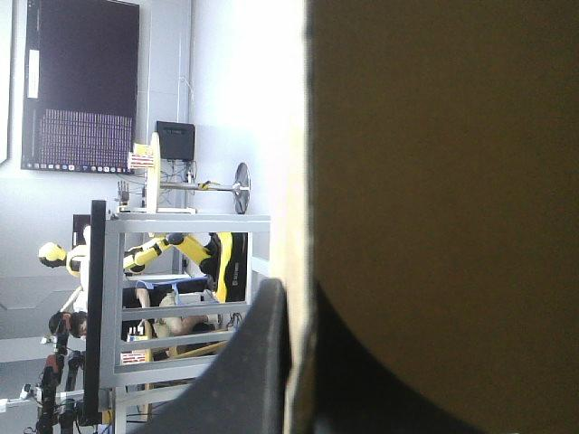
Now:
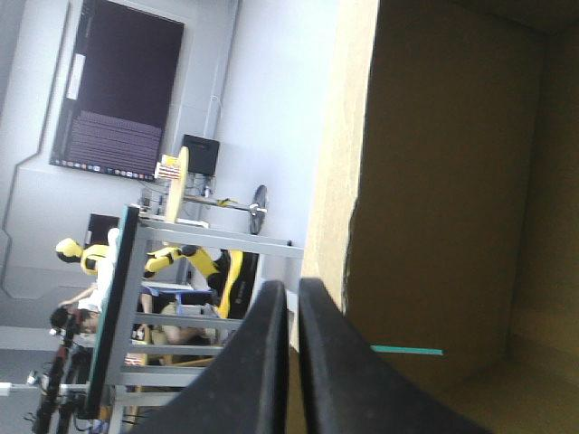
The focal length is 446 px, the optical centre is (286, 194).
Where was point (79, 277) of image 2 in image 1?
[69, 280]
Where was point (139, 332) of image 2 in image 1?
[140, 327]
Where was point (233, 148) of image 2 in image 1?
[209, 130]
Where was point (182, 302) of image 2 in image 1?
[179, 291]
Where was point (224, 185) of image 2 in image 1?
[205, 168]
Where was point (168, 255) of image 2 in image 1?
[155, 246]
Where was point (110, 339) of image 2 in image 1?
[97, 343]
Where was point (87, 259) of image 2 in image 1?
[71, 261]
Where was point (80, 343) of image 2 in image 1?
[75, 347]
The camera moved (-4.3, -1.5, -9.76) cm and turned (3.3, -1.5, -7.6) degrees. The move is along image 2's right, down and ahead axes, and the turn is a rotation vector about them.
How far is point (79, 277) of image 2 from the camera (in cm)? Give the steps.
Same point in image 1: (69, 280)
Lens distortion: small
With the camera's turn undone = (69, 280) rotated by (-3.3, 1.5, 7.6) degrees = (70, 277)
Disparity in x = 70 - 79 = -9 px, too small to triangulate
Depth by eye ~ 564.8 cm
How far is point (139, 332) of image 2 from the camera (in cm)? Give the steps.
Same point in image 1: (140, 327)
Lens distortion: small
With the camera's turn undone = (140, 327) rotated by (-3.3, 1.5, 7.6) degrees = (132, 334)
Disparity in x = 132 - 139 = -7 px, too small to triangulate
Depth by eye ~ 402.2 cm
